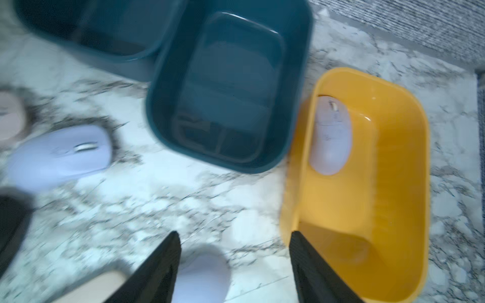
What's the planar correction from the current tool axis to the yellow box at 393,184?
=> Shift 21.7 centimeters right and 6.0 centimeters down.
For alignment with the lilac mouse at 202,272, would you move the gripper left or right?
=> Easy: left.
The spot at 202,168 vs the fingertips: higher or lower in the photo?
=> The spot at 202,168 is higher in the photo.
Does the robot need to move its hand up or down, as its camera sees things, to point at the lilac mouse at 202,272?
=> Should be down.
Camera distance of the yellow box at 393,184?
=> 23.7 centimeters, roughly.
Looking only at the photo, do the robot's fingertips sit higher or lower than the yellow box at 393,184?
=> The robot's fingertips are lower in the photo.
